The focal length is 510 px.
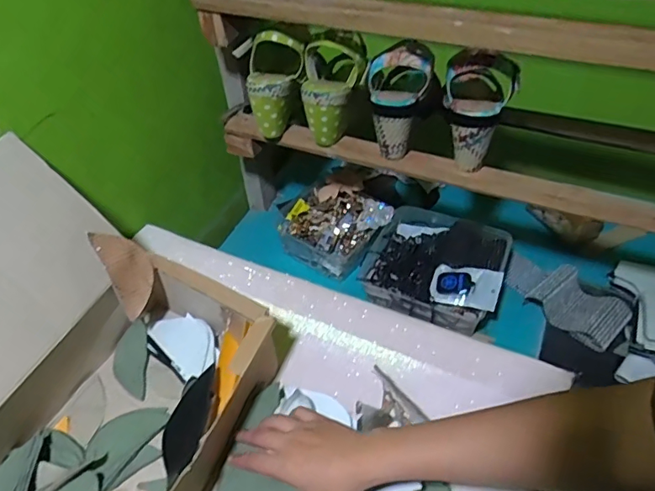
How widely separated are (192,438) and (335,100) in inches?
17.31

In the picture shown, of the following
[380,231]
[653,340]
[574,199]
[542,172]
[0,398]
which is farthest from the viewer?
[542,172]

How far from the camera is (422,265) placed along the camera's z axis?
815 mm

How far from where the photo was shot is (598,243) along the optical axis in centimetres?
88.3

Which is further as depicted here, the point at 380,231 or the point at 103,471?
the point at 380,231

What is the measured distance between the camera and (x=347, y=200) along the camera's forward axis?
905mm

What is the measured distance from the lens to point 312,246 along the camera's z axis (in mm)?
849

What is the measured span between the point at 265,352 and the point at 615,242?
633 mm

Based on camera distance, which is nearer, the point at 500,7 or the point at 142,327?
the point at 142,327

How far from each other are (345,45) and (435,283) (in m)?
0.362

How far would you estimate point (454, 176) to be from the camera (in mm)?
671

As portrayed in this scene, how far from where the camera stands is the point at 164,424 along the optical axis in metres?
0.571

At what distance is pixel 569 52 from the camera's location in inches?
20.43

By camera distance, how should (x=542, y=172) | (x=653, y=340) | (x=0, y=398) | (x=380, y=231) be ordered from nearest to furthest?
(x=0, y=398) < (x=653, y=340) < (x=380, y=231) < (x=542, y=172)

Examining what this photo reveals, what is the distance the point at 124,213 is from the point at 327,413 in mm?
424

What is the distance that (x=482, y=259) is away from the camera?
804 mm

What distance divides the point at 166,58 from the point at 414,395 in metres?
0.580

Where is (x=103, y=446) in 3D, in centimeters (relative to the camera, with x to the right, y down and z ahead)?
(-24.6, 22.1, 55.4)

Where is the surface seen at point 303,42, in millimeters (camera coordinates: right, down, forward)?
(-33, -268, 676)

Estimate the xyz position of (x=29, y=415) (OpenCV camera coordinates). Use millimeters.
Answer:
(-330, 189, 555)

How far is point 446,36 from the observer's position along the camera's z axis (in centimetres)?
56.3

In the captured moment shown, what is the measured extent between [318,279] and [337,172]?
0.799ft

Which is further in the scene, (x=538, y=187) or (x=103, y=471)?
(x=538, y=187)
